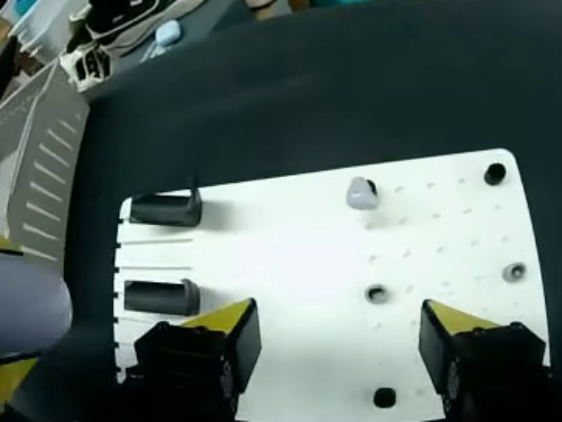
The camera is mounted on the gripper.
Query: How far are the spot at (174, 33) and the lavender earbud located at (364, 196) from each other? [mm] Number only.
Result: 532
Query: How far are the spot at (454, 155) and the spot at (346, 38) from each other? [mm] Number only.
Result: 142
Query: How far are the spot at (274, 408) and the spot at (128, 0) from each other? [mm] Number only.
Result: 657
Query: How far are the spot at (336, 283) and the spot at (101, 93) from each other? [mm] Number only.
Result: 354
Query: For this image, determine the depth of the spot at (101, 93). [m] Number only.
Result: 0.345
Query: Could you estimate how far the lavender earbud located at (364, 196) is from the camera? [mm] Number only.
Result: 161
